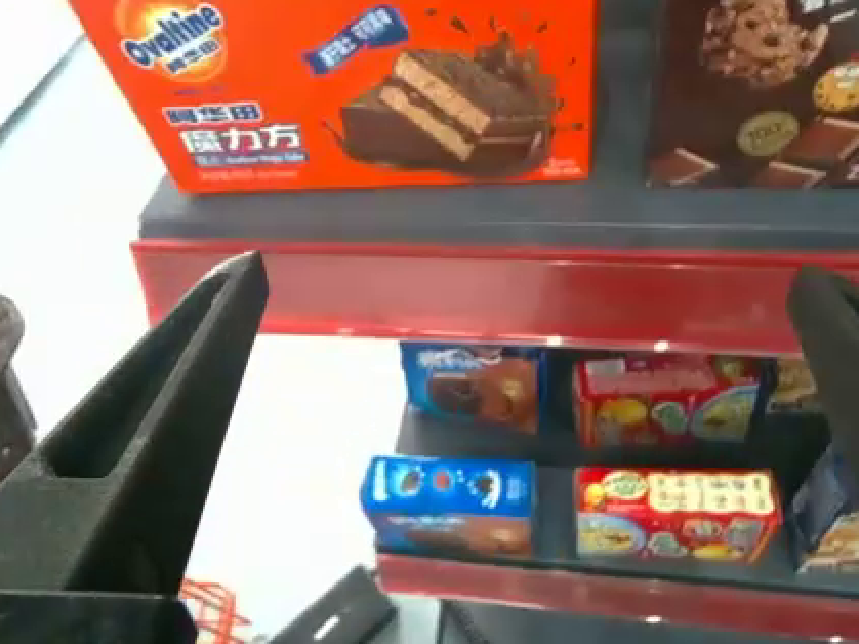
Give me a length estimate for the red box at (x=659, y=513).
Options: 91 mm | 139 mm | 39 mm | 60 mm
139 mm
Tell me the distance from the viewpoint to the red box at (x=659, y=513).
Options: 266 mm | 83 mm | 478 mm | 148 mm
478 mm
